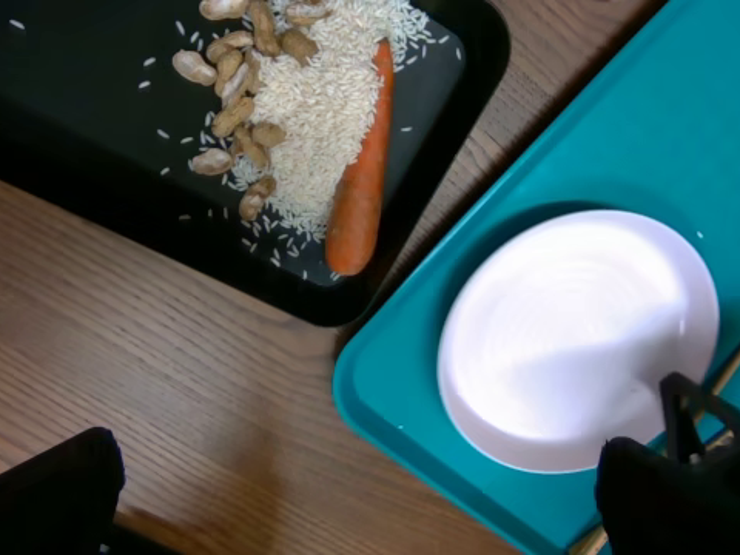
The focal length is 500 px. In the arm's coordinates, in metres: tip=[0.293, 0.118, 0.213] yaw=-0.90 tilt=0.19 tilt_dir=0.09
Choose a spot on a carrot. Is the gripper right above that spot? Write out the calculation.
Carrot: pixel (353, 222)
Going straight down, the gripper lands at: (320, 230)
Gap right in the image ≈ 0.017 m
Gap up in the image ≈ 0.009 m
Image right, in the arm's axes = (cos(yaw), sin(yaw)) = (cos(-0.90), sin(-0.90)) = (0.622, -0.783)
Image up, in the arm's axes = (-sin(yaw), cos(yaw)) = (0.783, 0.622)
Move = gap right · image right + gap up · image up = 0.017 · (0.622, -0.783) + 0.009 · (0.783, 0.622) = (0.018, -0.008) m
Target = tip + move = (0.293, 0.118) + (0.018, -0.008) = (0.311, 0.110) m
Distance to move = √(0.018² + (-0.008)²) = 0.01970 m
Lined up (within 0.02 m)? 0.01970 < 0.02, so yes
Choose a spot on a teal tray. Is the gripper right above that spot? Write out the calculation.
Teal tray: pixel (700, 139)
Going straight down, the gripper lands at: (320, 230)
Gap right in the image ≈ 0.235 m
Gap up in the image ≈ 0.056 m
Image right, in the arm's axes = (cos(yaw), sin(yaw)) = (cos(-0.90), sin(-0.90)) = (0.622, -0.783)
Image up, in the arm's axes = (-sin(yaw), cos(yaw)) = (0.783, 0.622)
Move = gap right · image right + gap up · image up = 0.235 · (0.622, -0.783) + 0.056 · (0.783, 0.622) = (0.190, -0.149) m
Target = tip + move = (0.293, 0.118) + (0.190, -0.149) = (0.483, -0.031) m
Distance to move = √(0.190² + (-0.149)²) = 0.241 m
Lined up (within 0.02 m)? 0.241 ≥ 0.02, so no
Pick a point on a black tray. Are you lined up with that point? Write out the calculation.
Black tray: pixel (17, 99)
Going straight down, the gripper lands at: (320, 230)
Gap right in the image ≈ -0.161 m
Gap up in the image ≈ 0.073 m
Image right, in the arm's axes = (cos(yaw), sin(yaw)) = (cos(-0.90), sin(-0.90)) = (0.622, -0.783)
Image up, in the arm's axes = (-sin(yaw), cos(yaw)) = (0.783, 0.622)
Move = gap right · image right + gap up · image up = -0.161 · (0.622, -0.783) + 0.073 · (0.783, 0.622) = (-0.043, 0.171) m
Target = tip + move = (0.293, 0.118) + (-0.043, 0.171) = (0.250, 0.289) m
Distance to move = √((-0.043)² + 0.171²) = 0.176 m
Lined up (within 0.02 m)? 0.176 ≥ 0.02, so no
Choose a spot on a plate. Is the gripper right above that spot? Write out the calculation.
Plate: pixel (583, 316)
Going straight down, the gripper lands at: (320, 230)
Gap right in the image ≈ 0.173 m
Gap up in the image ≈ -0.058 m
Image right, in the arm's axes = (cos(yaw), sin(yaw)) = (cos(-0.90), sin(-0.90)) = (0.622, -0.783)
Image up, in the arm's axes = (-sin(yaw), cos(yaw)) = (0.783, 0.622)
Move = gap right · image right + gap up · image up = 0.173 · (0.622, -0.783) + (-0.058) · (0.783, 0.622) = (0.062, -0.172) m
Target = tip + move = (0.293, 0.118) + (0.062, -0.172) = (0.355, -0.054) m
Distance to move = √(0.062² + (-0.172)²) = 0.183 m
Lined up (within 0.02 m)? 0.183 ≥ 0.02, so no
